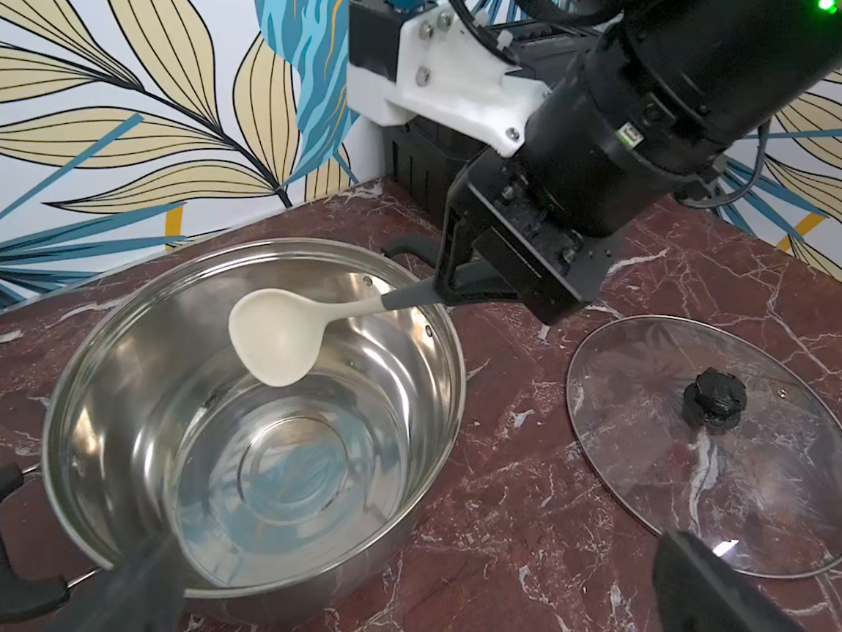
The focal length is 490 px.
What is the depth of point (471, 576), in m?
0.349
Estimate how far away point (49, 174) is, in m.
0.506
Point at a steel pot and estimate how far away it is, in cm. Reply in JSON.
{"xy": [283, 481], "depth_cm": 39.2}
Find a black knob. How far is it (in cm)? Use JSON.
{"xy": [713, 398], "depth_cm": 41.2}
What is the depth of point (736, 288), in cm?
58.3
